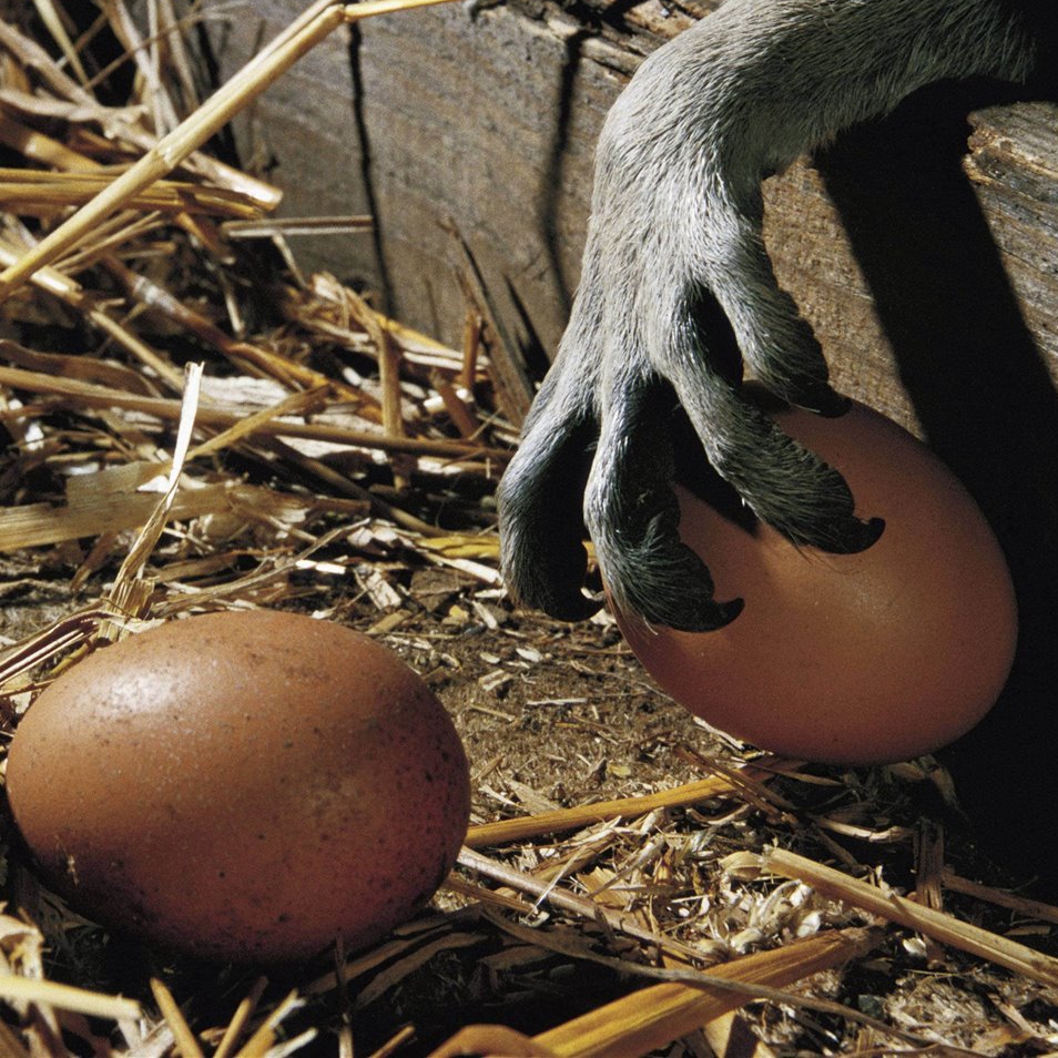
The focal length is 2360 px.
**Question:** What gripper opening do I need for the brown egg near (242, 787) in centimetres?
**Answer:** 4.2 cm

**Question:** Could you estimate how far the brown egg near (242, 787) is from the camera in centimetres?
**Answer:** 27.7 cm

